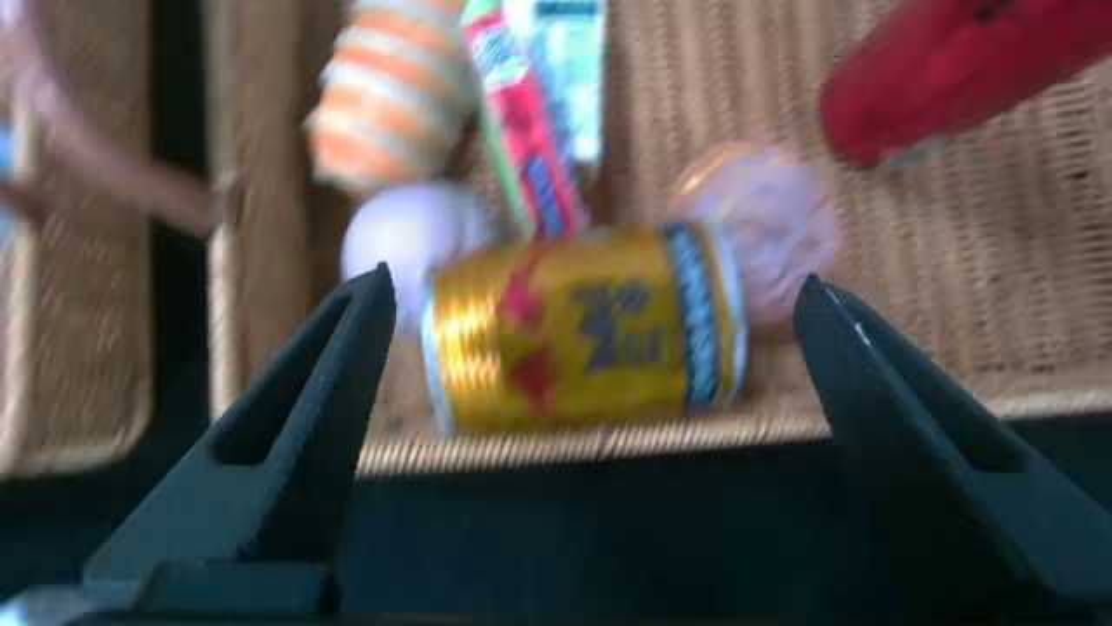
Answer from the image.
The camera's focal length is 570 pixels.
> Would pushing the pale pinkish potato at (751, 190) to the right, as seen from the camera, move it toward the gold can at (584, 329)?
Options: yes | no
no
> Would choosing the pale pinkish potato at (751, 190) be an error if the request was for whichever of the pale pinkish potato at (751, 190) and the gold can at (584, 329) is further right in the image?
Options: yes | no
no
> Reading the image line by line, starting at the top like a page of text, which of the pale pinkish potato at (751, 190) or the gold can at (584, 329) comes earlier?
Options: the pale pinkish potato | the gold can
the pale pinkish potato
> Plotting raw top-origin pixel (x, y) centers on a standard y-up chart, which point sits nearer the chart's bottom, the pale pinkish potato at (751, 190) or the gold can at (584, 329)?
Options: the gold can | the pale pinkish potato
the pale pinkish potato
